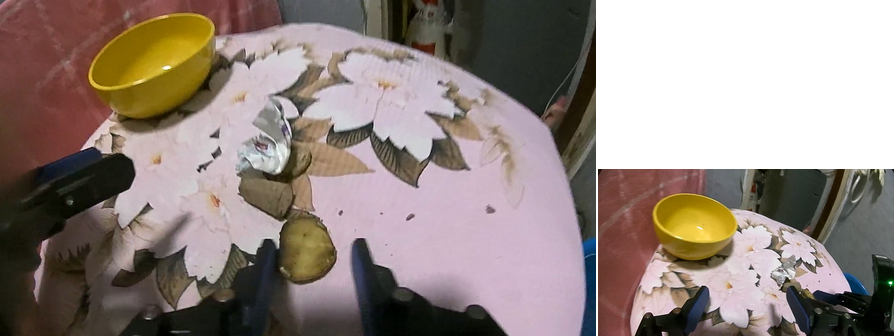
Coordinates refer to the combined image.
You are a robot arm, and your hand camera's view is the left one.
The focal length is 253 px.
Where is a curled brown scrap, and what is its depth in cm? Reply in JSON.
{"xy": [267, 193], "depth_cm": 13.8}
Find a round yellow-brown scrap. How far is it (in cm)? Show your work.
Pixel: (308, 257)
Edges: (279, 260), (330, 237)
Apparent size = √((330 − 279)² + (260 − 237)²) = 56 px
Physical size ≈ 2.8 cm
Depth = focal length × physical size / apparent size = 253 × 2.8 / 56 = 12.7 cm
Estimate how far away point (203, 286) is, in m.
0.12
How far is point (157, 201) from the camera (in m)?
0.15
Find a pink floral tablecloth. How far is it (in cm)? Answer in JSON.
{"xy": [439, 232], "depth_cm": 12.0}
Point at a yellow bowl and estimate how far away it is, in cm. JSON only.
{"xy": [152, 101], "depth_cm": 17.8}
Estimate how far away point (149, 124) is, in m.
0.20
